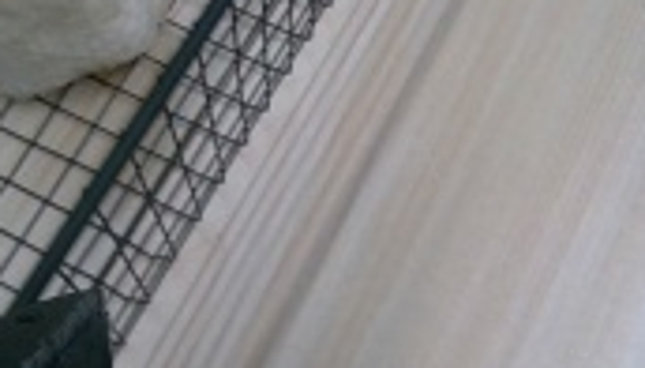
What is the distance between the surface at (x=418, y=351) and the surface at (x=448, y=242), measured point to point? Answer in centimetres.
3.3
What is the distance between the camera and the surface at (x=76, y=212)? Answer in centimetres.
14.3
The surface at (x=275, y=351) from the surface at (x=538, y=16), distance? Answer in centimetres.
13.2
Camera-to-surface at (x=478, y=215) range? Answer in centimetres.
23.3
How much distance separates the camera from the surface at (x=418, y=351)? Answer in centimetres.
21.7
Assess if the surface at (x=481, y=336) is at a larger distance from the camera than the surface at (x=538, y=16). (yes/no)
No.
